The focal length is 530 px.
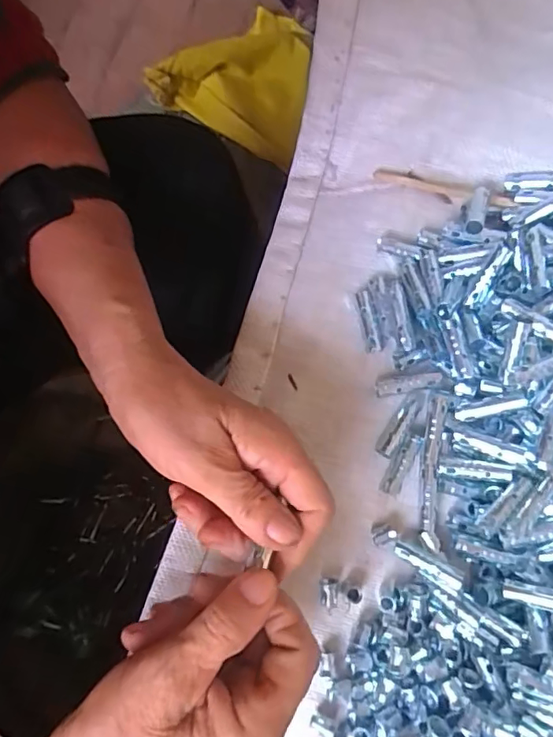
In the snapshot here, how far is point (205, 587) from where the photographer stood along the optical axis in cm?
24.6

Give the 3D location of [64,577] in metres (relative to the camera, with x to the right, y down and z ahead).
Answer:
(-0.241, 0.238, 0.603)

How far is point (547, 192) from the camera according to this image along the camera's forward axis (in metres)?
0.331

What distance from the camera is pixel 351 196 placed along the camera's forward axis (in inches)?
14.09

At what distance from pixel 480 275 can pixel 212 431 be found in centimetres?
18.7

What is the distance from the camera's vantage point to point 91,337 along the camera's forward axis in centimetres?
25.5

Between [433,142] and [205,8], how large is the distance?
3.960 feet

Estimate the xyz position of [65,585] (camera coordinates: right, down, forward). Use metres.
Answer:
(-0.238, 0.245, 0.598)

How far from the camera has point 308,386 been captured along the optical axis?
1.046ft

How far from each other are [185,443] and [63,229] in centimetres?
13.5

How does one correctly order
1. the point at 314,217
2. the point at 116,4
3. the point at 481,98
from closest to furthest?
1. the point at 481,98
2. the point at 314,217
3. the point at 116,4

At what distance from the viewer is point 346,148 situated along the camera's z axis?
0.353 m

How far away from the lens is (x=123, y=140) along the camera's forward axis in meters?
0.379

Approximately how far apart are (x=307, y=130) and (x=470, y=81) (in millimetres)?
101

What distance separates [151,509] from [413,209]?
453mm

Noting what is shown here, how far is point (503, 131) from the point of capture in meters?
0.321

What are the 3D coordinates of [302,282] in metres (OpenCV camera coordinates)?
(0.016, -0.055, 0.336)

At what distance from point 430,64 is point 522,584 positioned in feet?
0.947

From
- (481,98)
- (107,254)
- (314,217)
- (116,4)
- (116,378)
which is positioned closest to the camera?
(116,378)

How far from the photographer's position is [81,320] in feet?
0.856

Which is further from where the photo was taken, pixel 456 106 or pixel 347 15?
pixel 456 106

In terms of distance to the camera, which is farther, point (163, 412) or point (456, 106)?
point (456, 106)

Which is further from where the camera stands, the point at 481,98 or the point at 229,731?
the point at 481,98
